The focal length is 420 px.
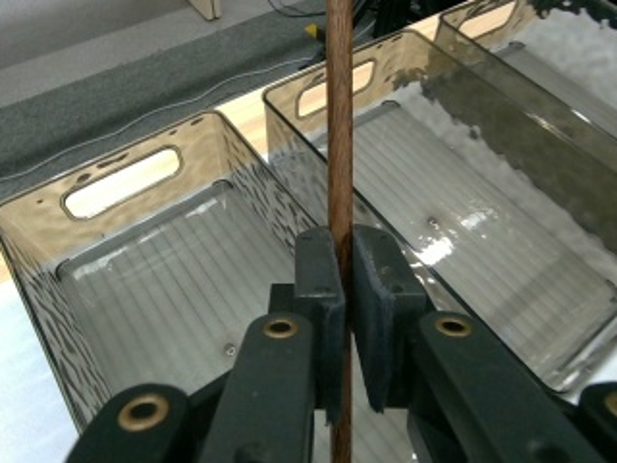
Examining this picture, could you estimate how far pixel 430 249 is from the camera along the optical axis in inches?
12.84

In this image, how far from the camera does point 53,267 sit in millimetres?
299

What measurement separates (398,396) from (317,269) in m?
0.029

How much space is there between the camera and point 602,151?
297 mm

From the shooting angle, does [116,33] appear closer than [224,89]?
No

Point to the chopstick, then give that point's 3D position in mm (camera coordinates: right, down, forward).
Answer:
[340,145], at (7, -19, 92)

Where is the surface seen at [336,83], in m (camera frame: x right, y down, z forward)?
(0.006, -0.032, 0.091)

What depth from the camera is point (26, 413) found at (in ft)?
0.830

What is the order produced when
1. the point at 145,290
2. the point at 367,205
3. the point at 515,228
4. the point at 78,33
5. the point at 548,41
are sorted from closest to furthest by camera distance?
the point at 367,205, the point at 145,290, the point at 515,228, the point at 548,41, the point at 78,33

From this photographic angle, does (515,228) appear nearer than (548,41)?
Yes

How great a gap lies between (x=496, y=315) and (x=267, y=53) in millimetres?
1508

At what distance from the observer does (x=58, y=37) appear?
152.8 centimetres

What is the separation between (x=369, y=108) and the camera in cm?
40.5

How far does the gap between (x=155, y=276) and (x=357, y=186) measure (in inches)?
7.01

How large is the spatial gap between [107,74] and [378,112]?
4.583 feet

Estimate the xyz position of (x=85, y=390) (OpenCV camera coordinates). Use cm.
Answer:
(-11.7, 8.4, 21.8)

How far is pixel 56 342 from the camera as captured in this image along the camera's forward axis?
217mm

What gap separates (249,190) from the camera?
0.319 meters
